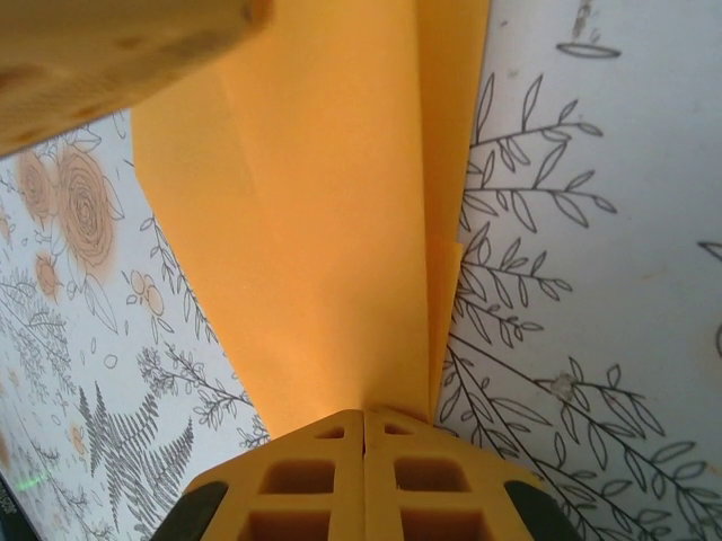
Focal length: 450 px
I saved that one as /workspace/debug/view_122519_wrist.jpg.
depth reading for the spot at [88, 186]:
15.0 cm
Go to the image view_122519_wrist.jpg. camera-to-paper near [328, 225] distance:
8.5 cm
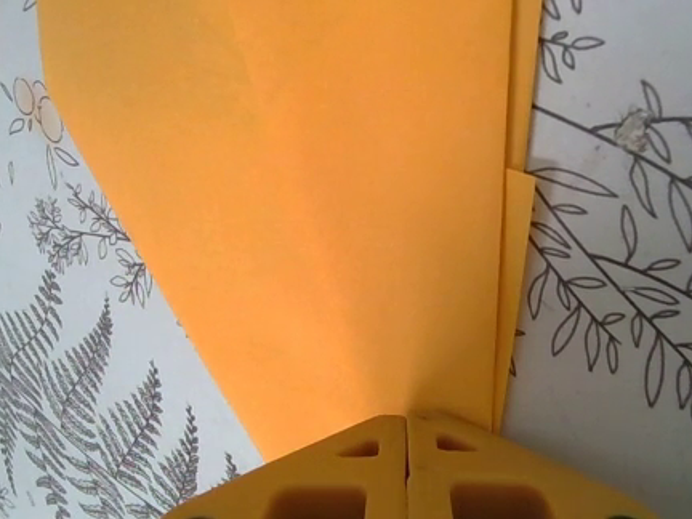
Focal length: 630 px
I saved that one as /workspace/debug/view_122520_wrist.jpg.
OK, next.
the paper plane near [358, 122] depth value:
8.4 cm
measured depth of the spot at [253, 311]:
11.1 cm
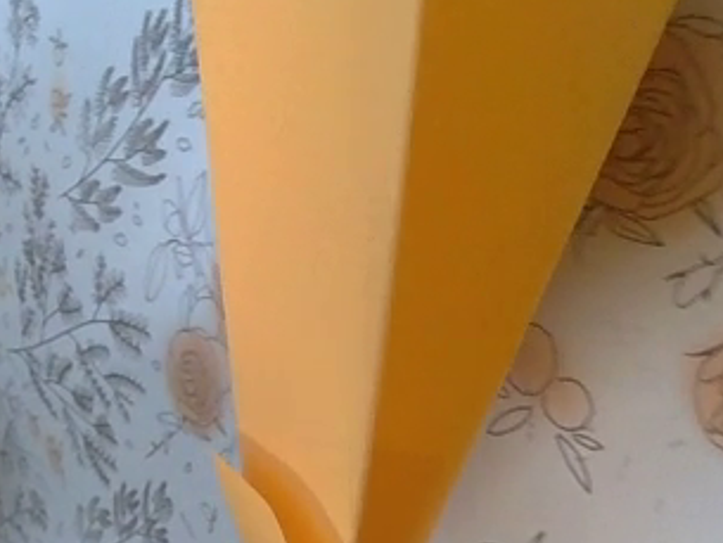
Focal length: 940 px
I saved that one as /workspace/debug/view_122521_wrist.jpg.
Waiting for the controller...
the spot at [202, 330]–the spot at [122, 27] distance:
8.0 cm
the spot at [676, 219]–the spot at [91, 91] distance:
18.3 cm
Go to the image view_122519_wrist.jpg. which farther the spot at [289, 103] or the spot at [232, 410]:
The spot at [232, 410]
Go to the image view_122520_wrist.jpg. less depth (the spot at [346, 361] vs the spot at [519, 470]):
The spot at [519, 470]
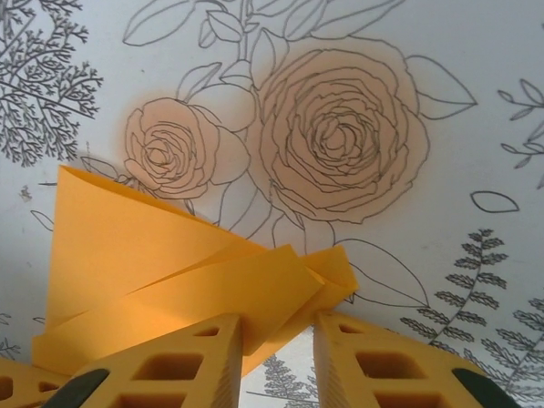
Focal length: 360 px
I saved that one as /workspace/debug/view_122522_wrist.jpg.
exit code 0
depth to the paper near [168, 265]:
9.8 cm
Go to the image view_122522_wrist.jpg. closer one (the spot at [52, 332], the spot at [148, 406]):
The spot at [148, 406]
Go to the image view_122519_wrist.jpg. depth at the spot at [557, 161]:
6.3 cm
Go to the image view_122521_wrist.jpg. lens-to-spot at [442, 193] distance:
9.7 cm
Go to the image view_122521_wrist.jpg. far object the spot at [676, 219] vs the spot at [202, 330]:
The spot at [202, 330]
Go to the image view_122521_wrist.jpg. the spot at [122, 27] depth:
24.5 cm
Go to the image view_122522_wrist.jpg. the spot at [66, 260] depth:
10.8 cm
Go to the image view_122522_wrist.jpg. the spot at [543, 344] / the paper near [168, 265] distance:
9.2 cm
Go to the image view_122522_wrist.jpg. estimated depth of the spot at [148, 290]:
10.2 cm
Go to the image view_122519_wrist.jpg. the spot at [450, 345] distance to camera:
8.0 cm
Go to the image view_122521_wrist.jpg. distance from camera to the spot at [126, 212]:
25.9 cm
